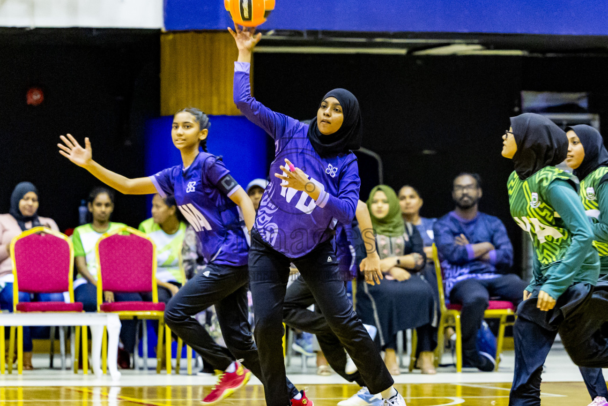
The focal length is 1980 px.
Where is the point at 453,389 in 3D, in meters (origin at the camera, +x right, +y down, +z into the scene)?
(1.11, 1.38, 14.60)

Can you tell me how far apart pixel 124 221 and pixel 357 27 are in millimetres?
4609

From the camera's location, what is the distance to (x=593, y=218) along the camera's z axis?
433 inches

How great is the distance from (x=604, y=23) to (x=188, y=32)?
455 cm

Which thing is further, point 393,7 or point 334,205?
point 393,7

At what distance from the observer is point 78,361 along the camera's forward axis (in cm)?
1870

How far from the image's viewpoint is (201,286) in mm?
11452

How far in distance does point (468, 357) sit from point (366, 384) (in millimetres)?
7655

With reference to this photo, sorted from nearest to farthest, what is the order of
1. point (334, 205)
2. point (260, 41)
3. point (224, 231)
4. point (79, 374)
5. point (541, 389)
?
point (334, 205) < point (224, 231) < point (541, 389) < point (79, 374) < point (260, 41)

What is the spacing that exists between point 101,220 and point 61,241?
4.90ft

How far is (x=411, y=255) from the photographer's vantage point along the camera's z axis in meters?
17.8

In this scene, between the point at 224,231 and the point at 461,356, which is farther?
the point at 461,356

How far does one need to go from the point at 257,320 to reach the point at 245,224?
247cm

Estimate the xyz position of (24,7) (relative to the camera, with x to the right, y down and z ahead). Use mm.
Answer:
(-2728, -1905, 19305)

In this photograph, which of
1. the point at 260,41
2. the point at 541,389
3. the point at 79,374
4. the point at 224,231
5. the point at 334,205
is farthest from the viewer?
the point at 260,41

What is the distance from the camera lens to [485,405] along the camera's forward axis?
40.7ft

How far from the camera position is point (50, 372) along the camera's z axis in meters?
17.5

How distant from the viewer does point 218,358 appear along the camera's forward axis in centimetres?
1215

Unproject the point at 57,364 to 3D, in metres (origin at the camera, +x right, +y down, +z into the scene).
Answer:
(-2.45, 1.60, 19.65)

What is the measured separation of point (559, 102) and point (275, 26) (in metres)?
6.14

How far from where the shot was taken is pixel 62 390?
14246 mm

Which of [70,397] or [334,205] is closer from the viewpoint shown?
[334,205]

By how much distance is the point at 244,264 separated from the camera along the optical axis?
1158 centimetres
